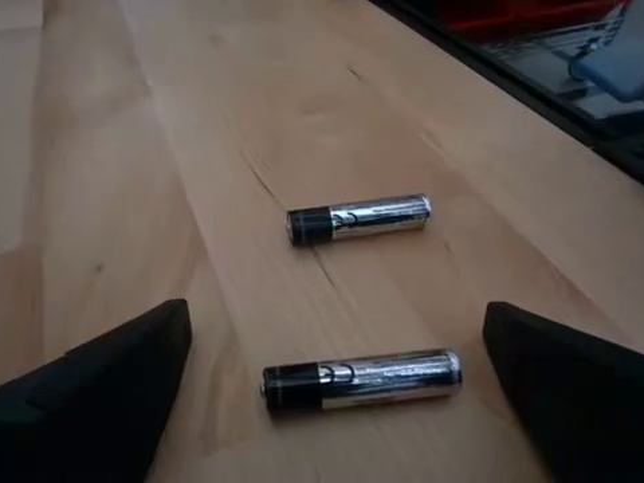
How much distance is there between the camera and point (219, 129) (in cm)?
16.0

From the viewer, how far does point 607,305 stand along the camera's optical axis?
11.7 centimetres

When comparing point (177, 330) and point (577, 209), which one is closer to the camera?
point (177, 330)

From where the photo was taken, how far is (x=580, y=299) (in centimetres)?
11.8

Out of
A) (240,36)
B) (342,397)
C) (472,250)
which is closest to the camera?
(342,397)

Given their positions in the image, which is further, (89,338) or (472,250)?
(472,250)

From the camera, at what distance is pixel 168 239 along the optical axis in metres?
0.124

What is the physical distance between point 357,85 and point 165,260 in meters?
0.115

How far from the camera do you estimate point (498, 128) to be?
0.556ft

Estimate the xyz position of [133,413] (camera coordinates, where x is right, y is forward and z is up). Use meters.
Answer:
(-0.034, 0.076, -0.031)

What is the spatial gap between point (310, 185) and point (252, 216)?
0.075 ft

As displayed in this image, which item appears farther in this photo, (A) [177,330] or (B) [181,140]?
(B) [181,140]

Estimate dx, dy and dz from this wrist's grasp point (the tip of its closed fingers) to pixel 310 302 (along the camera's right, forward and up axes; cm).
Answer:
(-0.7, 0.3, 0.4)

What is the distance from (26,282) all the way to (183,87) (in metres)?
0.103

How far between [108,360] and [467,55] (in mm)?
204

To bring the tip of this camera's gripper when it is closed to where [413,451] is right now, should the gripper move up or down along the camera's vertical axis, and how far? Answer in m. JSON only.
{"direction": "down", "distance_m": 0.023}

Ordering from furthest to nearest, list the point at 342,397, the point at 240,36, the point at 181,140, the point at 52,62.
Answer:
the point at 240,36, the point at 52,62, the point at 181,140, the point at 342,397

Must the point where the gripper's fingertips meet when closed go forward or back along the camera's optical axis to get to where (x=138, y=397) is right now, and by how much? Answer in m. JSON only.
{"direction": "back", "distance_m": 0.032}

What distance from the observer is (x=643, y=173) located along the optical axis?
0.152 m

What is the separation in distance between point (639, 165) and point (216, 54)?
175 mm

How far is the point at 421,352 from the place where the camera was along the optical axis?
0.326 ft

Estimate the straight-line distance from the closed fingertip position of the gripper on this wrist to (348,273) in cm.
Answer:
1.5

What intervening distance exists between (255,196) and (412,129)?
6.8 cm

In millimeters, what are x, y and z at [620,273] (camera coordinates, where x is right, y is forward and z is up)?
(83, 125, -9)

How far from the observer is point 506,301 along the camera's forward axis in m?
0.117

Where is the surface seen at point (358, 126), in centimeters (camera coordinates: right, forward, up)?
(1.4, 16.6, 4.3)

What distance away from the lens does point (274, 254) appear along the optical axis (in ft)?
0.402
